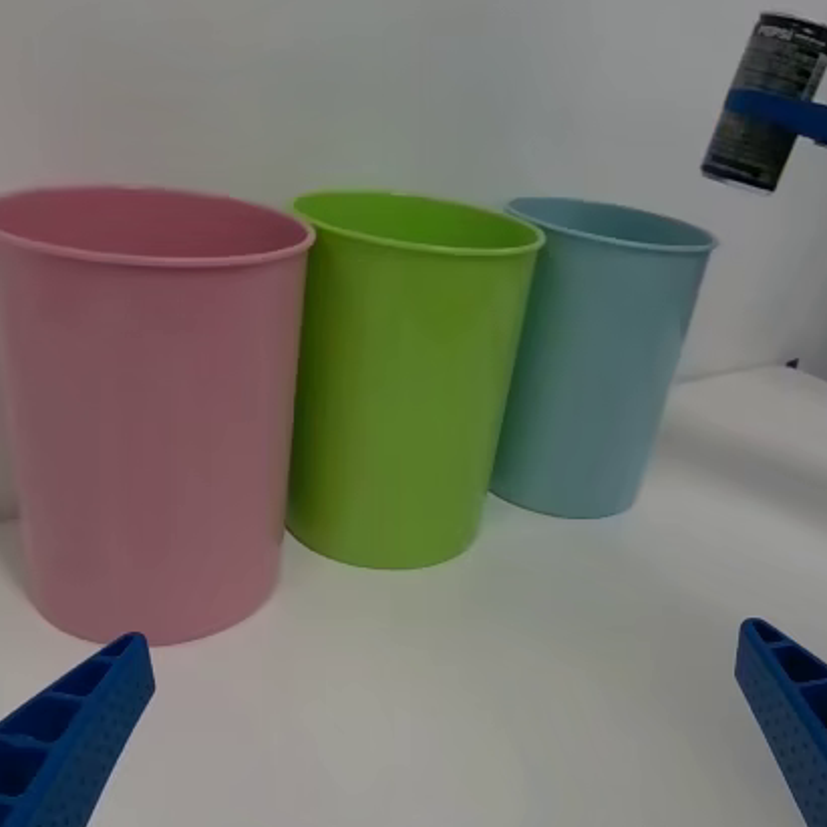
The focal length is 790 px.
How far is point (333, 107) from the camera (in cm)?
55.2
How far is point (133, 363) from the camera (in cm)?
36.1
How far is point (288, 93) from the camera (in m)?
0.530
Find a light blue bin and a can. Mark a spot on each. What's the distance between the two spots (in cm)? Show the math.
Light blue bin: pixel (592, 353), depth ≈ 54.8 cm
Can: pixel (781, 63), depth ≈ 45.8 cm
Offset in the image plane ≈ 18.7 cm
Depth offset = 54.8 - 45.8 = 9.0 cm
Total distance = √(offset in the image plane² + depth offset²) = √(18.7² + 9.0²) = 20.8 cm
